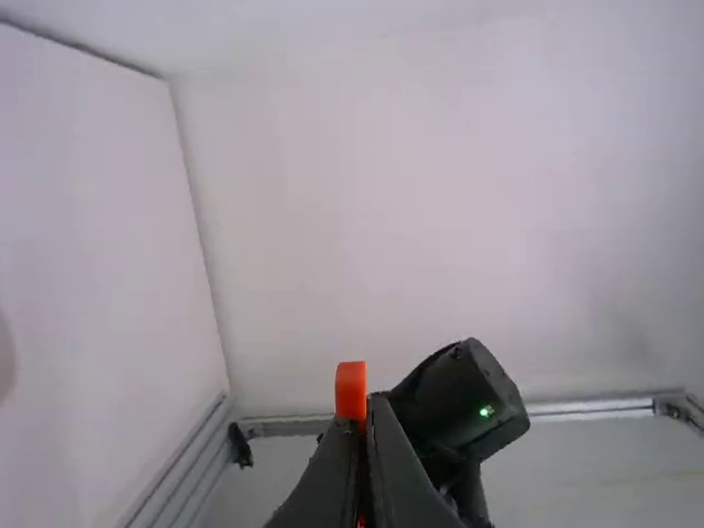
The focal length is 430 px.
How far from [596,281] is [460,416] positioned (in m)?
0.753

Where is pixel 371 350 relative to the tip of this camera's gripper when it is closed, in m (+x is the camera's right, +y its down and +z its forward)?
(0.021, 0.150, 0.872)

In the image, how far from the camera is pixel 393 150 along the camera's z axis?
867 mm

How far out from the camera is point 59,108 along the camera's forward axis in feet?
1.890

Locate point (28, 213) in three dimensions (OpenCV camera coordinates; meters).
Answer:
(-0.402, -0.065, 0.512)

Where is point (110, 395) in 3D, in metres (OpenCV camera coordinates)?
(-0.365, 0.185, 0.619)

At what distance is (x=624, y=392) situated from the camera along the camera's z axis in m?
0.926

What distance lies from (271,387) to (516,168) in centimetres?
72.5

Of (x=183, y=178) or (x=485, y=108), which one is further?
(x=183, y=178)

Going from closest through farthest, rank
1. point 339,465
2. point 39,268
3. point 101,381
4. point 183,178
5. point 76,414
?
point 339,465 → point 39,268 → point 76,414 → point 101,381 → point 183,178

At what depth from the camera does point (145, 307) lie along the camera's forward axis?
2.376 feet

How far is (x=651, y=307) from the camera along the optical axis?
884 millimetres

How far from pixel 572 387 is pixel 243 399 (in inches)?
29.62

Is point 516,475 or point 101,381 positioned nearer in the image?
point 101,381

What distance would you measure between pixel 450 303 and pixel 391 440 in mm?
874

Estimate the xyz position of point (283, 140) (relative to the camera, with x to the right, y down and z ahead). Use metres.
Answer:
(-0.161, -0.264, 0.885)

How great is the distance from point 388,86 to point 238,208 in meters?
0.402

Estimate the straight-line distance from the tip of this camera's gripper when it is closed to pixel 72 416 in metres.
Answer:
0.606

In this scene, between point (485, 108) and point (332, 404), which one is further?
point (332, 404)

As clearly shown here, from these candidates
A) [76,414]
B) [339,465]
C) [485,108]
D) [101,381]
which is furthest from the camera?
[485,108]

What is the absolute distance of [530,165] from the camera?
2.776 ft

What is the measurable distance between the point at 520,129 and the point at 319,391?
0.711 metres

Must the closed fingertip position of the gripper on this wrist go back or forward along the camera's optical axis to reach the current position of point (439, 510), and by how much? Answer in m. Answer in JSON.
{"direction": "back", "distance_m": 0.040}

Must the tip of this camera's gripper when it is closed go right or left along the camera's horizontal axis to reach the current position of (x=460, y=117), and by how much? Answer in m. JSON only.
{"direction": "right", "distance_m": 0.193}

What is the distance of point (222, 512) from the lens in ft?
3.327

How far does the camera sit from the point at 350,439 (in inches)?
2.92

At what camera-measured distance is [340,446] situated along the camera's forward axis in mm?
72
